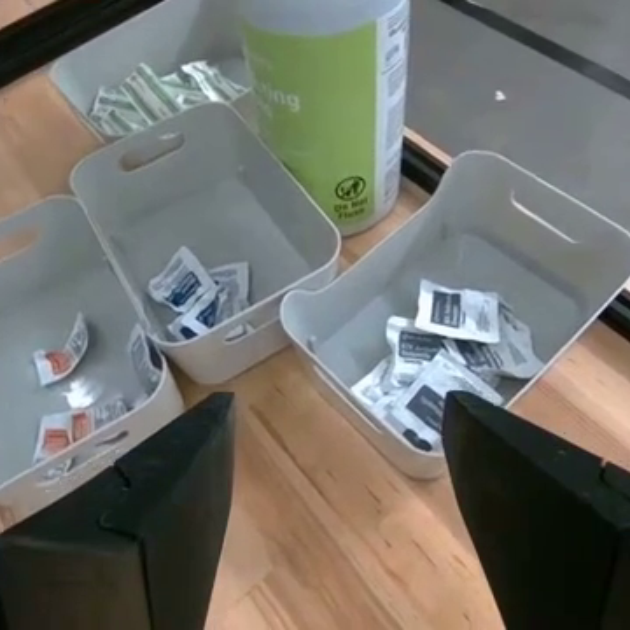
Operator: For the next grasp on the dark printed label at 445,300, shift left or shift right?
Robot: Right.
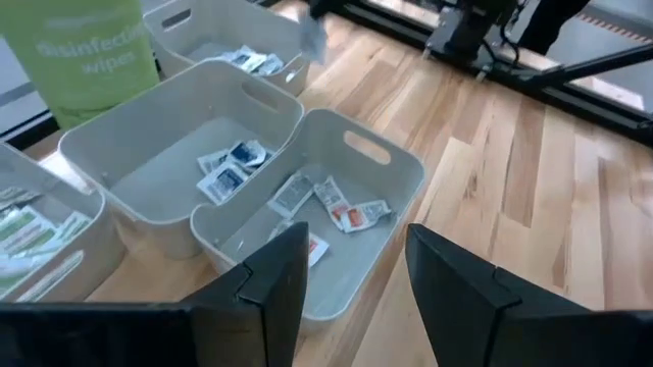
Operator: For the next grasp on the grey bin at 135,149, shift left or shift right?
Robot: Left.
